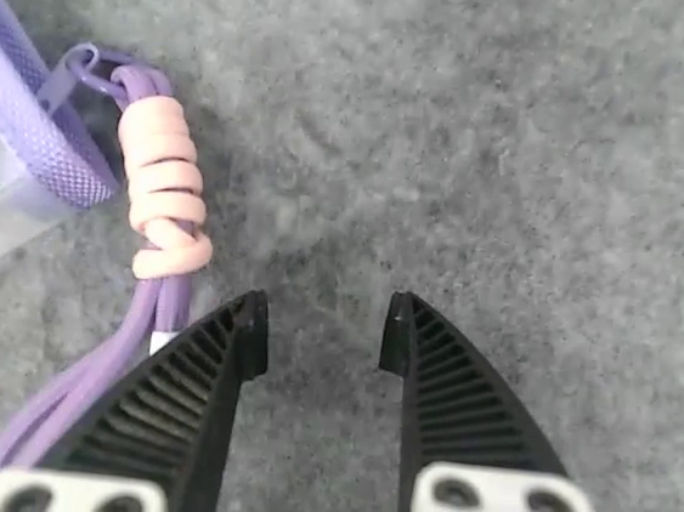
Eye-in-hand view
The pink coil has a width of 1.6cm.
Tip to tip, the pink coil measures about 4.0cm.
